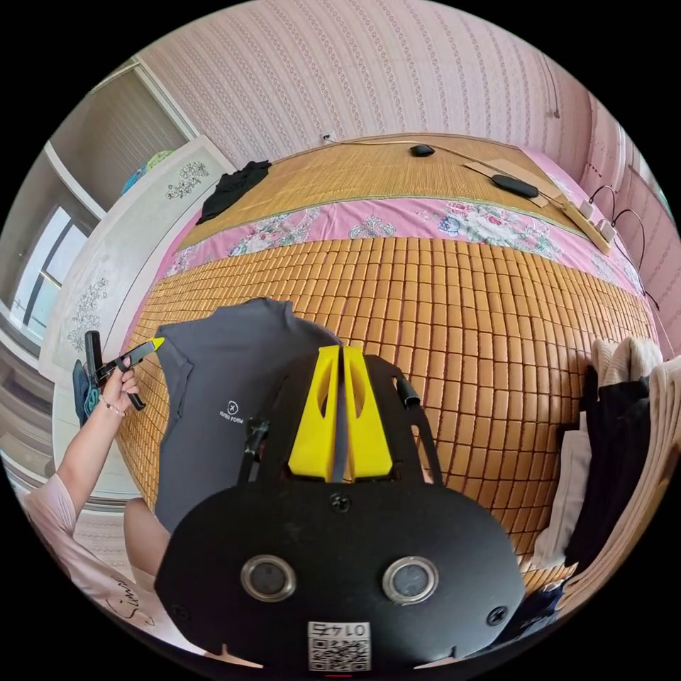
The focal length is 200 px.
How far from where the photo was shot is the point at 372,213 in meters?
0.41

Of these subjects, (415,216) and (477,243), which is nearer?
(477,243)

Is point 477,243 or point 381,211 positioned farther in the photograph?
point 381,211

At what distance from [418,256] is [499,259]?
0.16m

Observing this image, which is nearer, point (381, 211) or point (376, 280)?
point (376, 280)

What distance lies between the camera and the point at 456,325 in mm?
264

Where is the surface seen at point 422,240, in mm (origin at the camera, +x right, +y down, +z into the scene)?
(158, -211, 339)

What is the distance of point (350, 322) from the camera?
0.32m

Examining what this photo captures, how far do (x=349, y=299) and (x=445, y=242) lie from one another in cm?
22.3

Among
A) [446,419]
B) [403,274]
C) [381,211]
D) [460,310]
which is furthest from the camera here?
[381,211]

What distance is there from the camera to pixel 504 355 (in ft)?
0.74

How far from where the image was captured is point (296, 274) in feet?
1.30

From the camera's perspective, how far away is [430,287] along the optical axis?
29.9cm

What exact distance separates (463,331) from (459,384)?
0.263 feet

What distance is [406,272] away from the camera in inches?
12.78

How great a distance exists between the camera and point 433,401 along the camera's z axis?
0.782ft

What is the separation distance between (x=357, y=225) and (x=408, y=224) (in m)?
0.12

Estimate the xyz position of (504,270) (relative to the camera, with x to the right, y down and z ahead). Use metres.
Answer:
(0.288, -0.138, 0.267)

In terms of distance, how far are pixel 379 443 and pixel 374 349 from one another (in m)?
0.23

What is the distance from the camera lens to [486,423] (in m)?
0.20

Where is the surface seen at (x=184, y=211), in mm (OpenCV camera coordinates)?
(-1031, -894, 868)

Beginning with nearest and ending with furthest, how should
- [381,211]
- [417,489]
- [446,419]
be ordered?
[417,489] → [446,419] → [381,211]

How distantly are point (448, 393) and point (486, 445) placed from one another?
8.8cm
